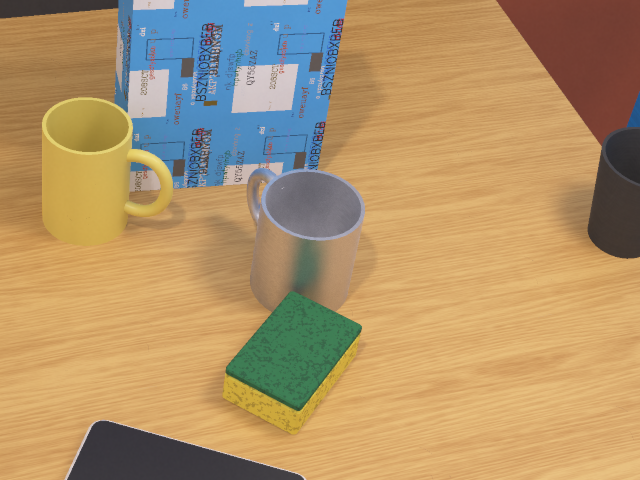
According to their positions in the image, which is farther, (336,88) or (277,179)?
(336,88)

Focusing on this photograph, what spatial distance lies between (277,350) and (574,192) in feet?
1.181

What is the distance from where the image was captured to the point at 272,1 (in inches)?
41.38

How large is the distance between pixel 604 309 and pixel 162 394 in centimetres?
36.8

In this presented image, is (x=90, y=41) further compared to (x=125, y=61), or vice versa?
(x=90, y=41)

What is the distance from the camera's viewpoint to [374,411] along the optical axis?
3.343 ft

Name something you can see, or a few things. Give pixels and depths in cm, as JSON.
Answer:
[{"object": "sponge", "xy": [291, 362], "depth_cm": 99.7}]

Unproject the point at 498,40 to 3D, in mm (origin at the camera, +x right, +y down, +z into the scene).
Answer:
(176, -197, 1381)

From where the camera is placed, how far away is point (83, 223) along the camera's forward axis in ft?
3.555

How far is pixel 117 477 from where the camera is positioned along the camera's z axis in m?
0.937

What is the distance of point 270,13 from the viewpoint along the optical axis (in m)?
1.059

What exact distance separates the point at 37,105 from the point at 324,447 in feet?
1.401

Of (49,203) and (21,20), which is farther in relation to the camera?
(21,20)

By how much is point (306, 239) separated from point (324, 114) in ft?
0.542

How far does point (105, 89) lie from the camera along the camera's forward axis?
1243 millimetres

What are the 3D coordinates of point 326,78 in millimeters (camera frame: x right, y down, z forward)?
(5, -129, 1117)

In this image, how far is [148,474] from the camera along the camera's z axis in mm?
942

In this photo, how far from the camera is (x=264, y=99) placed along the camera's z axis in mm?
1117
